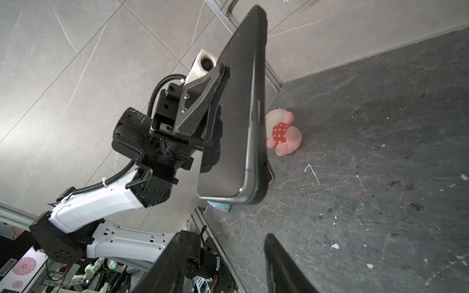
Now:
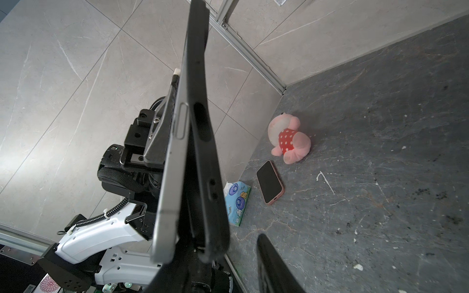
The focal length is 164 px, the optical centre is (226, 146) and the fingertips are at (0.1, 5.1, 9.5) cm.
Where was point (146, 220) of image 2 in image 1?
[150, 184]
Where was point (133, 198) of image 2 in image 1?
[140, 161]
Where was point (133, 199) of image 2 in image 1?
[140, 162]
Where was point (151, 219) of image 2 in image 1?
[155, 183]
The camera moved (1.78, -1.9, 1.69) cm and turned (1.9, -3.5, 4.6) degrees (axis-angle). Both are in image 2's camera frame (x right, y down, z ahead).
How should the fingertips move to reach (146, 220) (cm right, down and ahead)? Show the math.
In image 1: (150, 184)
Lens distortion: small, but non-square pixels can throw off triangulation
Depth by eye ≈ 26.3 cm
Right of the camera ≈ -12.6 cm
Down from the camera ≈ 11.0 cm
From the fingertips = (right, down, depth) − fingertips = (-12.6, 11.0, 26.3) − (0.1, 5.1, 9.5) = (-12.7, 5.9, 16.8) cm
Would closing now pinch that exact spot? no
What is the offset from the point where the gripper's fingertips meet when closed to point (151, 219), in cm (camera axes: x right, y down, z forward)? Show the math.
In image 1: (155, 183)
Lens distortion: small, but non-square pixels can throw off triangulation
Depth by eye ≈ 26.1 cm
Right of the camera ≈ -11.9 cm
Down from the camera ≈ 10.8 cm
From the fingertips = (right, down, depth) − fingertips = (-11.9, 10.8, 26.1) − (0.1, 5.1, 9.5) = (-12.0, 5.7, 16.6) cm
Would closing now pinch that exact spot? no
